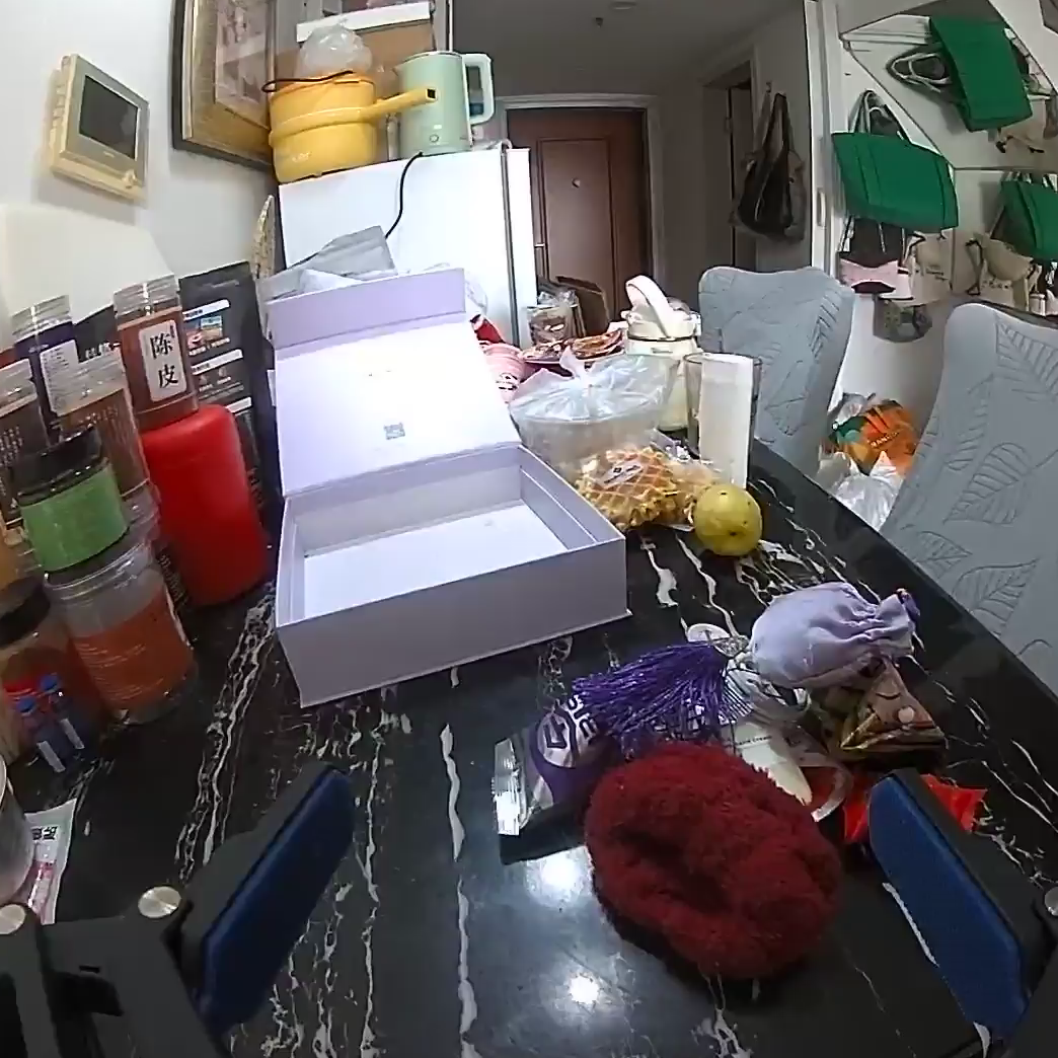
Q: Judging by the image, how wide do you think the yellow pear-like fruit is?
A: 0.051 metres.
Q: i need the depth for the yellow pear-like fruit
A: 0.454 metres.
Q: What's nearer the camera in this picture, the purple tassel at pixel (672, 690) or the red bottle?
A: The purple tassel.
